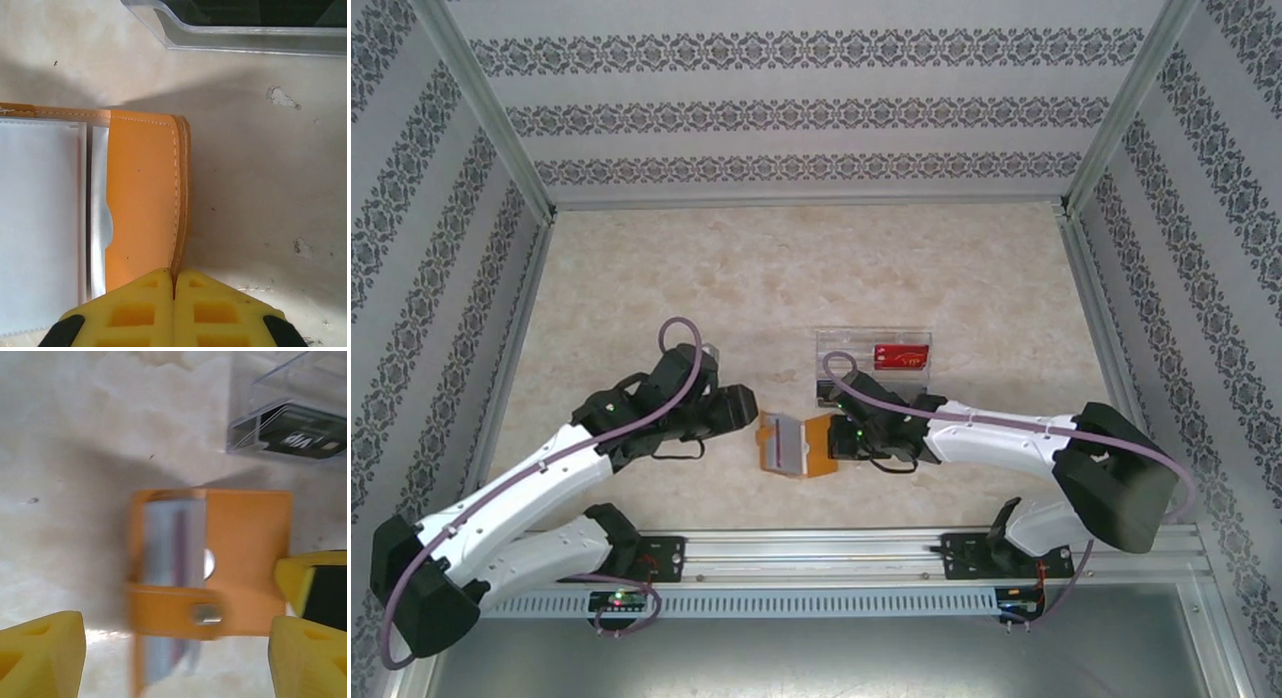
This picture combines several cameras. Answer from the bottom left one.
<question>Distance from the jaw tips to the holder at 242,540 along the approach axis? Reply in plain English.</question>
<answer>It's 14.8 cm.</answer>
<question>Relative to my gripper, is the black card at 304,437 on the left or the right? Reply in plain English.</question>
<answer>Right.</answer>
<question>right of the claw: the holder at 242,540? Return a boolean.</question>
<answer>True</answer>
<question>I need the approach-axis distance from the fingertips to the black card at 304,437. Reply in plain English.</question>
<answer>Something like 18.9 cm.</answer>
